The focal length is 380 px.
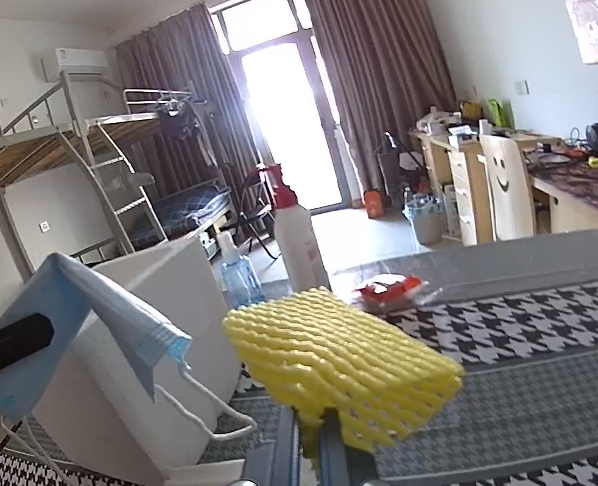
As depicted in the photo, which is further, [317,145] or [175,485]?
[317,145]

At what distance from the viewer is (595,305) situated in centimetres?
31.8

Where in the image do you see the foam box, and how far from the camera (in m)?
(190,313), 0.319 m

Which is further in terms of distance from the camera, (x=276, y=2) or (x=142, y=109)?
(x=276, y=2)

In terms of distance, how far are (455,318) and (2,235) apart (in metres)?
2.90

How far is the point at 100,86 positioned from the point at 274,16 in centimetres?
200.8

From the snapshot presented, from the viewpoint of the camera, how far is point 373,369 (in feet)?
0.38

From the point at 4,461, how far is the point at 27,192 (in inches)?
110.90

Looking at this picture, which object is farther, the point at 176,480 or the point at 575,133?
the point at 575,133

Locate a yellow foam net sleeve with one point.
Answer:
[344, 358]

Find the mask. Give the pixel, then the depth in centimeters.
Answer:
(106, 315), 16.0 centimeters

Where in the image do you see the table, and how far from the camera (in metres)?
[551,321], 0.321 metres

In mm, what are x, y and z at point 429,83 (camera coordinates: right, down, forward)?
(1282, -1680, 3407)

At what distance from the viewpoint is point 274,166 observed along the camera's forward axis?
16.46 inches

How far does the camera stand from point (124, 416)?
221 millimetres

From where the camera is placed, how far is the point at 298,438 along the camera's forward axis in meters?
0.10

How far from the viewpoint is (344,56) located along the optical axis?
11.350 feet

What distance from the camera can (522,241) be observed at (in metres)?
0.52

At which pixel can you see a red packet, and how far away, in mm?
(390, 291), 431 mm

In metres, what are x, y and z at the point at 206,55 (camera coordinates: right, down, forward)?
(-0.980, -2.077, 3.612)

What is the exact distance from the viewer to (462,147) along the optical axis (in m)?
1.66

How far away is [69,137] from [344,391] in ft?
7.57
